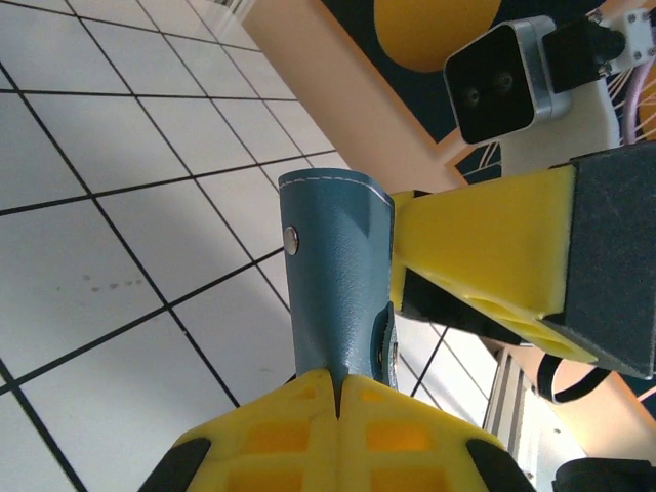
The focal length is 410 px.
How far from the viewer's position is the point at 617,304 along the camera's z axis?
0.307 ft

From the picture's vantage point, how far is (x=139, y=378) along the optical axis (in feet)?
0.819

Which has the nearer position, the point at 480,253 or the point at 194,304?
the point at 480,253

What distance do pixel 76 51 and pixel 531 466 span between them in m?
0.672

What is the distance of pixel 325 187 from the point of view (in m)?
0.091

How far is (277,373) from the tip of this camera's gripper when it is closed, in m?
0.240

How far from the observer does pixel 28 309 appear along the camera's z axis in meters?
0.229

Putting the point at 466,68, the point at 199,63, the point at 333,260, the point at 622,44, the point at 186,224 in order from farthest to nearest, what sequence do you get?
1. the point at 199,63
2. the point at 186,224
3. the point at 466,68
4. the point at 622,44
5. the point at 333,260

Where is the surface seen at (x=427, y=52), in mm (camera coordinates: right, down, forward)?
(147, -282, 582)

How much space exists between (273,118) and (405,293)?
422mm

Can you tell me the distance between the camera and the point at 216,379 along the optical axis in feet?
0.933

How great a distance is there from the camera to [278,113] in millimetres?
562

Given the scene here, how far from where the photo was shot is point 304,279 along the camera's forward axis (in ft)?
0.307

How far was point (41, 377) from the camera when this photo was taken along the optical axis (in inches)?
8.51

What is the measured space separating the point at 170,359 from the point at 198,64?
377mm

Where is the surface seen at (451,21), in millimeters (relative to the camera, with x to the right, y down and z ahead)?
(174, -316, 558)

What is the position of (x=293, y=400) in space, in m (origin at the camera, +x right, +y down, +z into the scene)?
(-0.006, 0.029, 0.077)

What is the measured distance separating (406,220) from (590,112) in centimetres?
10.6

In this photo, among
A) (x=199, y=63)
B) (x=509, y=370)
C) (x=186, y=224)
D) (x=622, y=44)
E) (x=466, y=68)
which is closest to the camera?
(x=622, y=44)

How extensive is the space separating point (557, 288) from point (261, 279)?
300 millimetres

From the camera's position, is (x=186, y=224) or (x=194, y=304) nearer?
(x=194, y=304)

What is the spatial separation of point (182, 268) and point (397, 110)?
1.443ft

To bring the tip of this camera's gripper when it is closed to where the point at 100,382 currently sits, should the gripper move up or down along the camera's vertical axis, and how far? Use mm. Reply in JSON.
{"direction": "down", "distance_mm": 44}

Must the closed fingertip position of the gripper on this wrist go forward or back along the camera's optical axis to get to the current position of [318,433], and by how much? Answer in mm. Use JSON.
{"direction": "back", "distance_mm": 28}

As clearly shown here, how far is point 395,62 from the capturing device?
1.985ft

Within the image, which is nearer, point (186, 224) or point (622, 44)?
point (622, 44)

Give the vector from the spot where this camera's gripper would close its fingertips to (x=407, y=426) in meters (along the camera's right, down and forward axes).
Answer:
(0.013, -0.003, -0.023)
